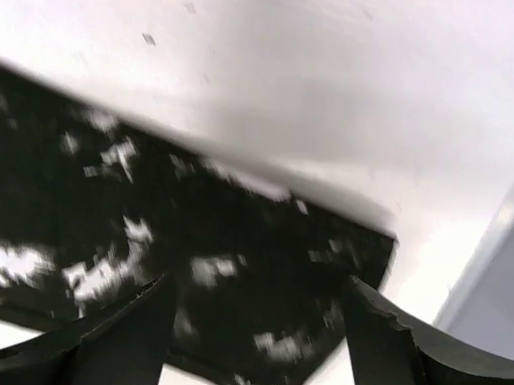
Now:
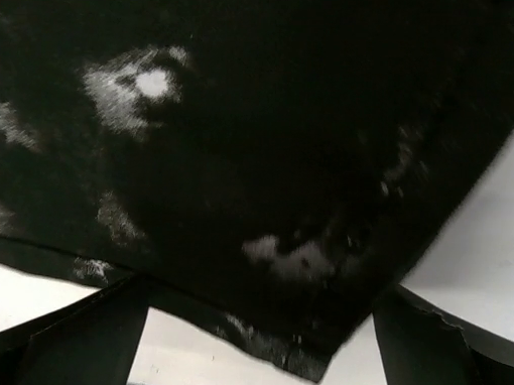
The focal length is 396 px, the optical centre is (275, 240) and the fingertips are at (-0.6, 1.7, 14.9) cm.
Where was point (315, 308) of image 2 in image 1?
[288, 371]
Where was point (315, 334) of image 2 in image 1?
out of view
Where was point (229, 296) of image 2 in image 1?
[238, 365]
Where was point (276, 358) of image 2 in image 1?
out of view
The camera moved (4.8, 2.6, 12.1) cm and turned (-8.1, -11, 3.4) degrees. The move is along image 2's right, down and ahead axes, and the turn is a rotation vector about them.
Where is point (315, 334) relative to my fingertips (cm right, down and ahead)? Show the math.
Same point in image 1: out of view, so can't triangulate
Depth ~ 15.9 cm
Right of the camera = (x - centre x) * depth / focal length = (315 - 275) * 15.9 / 396 = 1.6 cm
Down from the camera = (y - centre y) * depth / focal length = (334 - 240) * 15.9 / 396 = 3.8 cm
Offset = (right, down, depth) - fingertips = (1.6, 3.8, 15.9) - (-0.6, 1.7, 14.9) = (2.2, 2.1, 1.0) cm
Between the fingers? no
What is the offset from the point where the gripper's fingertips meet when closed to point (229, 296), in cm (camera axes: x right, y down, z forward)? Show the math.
Same point in image 1: (238, 365)
Lens distortion: small
With the camera's turn undone = (238, 365) rotated by (8.1, 11, -3.4) degrees = (320, 305)
Shift in x = 320 - 229 = 91 px
Pixels from centre = 320 - 275 = 45 px
Depth = (focal length * move right - pixels from centre * move ahead) / shift = (396 * 4.8 - 45 * 12.1) / 91 = (1900.8 - 544.5) / 91 = 1356.3 / 91 = 14.9 cm
Right of the camera = (x - centre x) * depth / focal length = (229 - 275) * 14.9 / 396 = -1.7 cm
Down from the camera = (y - centre y) * depth / focal length = (296 - 240) * 14.9 / 396 = 2.1 cm
Offset = (right, down, depth) - fingertips = (-1.7, 2.1, 14.9) - (-0.6, 1.7, 14.9) = (-1.1, 0.4, 0.0) cm
Between the fingers? yes
